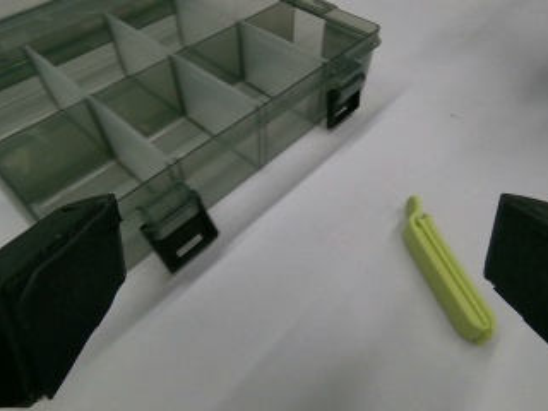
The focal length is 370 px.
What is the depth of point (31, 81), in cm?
20.8
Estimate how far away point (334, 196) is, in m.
0.188
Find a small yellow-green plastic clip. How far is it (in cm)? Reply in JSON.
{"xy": [461, 302], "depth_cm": 14.1}
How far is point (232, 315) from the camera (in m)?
0.150
